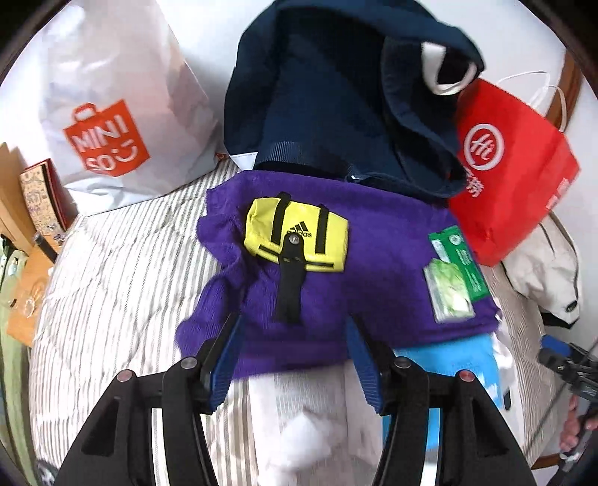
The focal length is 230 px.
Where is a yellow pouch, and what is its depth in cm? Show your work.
Position in the image: (277, 217)
Edges: (246, 219), (347, 243)
Apparent size = sqrt((347 - 246)**2 + (243 - 219)**2) = 104 px
Actual size ~ 10.5 cm
Depth = focal length * actual size / apparent size = 230 * 10.5 / 104 = 23.2 cm
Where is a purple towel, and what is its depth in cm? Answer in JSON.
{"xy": [381, 286], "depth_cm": 24.1}
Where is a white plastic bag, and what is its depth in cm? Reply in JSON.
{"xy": [127, 117], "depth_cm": 14.0}
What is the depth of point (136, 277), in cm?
20.1
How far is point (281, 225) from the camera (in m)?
0.24
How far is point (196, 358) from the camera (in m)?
0.08
